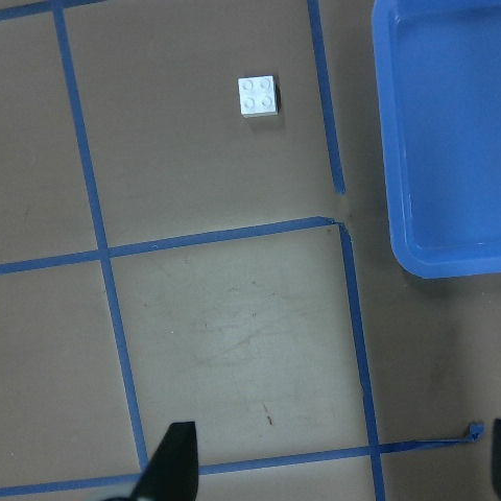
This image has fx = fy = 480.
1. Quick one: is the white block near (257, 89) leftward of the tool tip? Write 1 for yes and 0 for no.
1
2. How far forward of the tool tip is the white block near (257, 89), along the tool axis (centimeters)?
30.9
